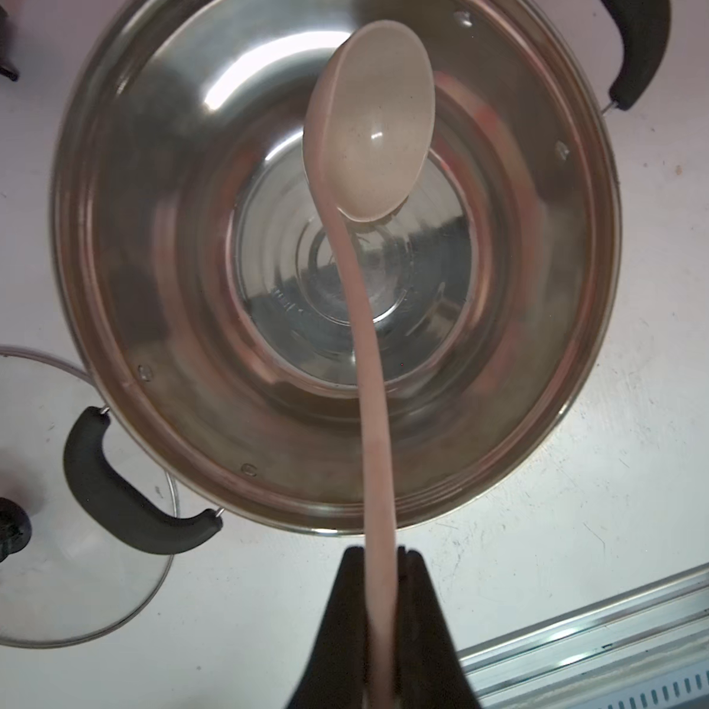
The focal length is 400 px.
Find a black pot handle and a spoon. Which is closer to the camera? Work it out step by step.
Black pot handle: pixel (114, 503), depth ≈ 19.5 cm
Spoon: pixel (370, 116), depth ≈ 21.9 cm
Compare the depths: 19.5 < 21.9
Closer: black pot handle
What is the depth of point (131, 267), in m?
0.215
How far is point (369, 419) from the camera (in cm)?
10.7
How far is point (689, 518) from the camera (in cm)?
35.9
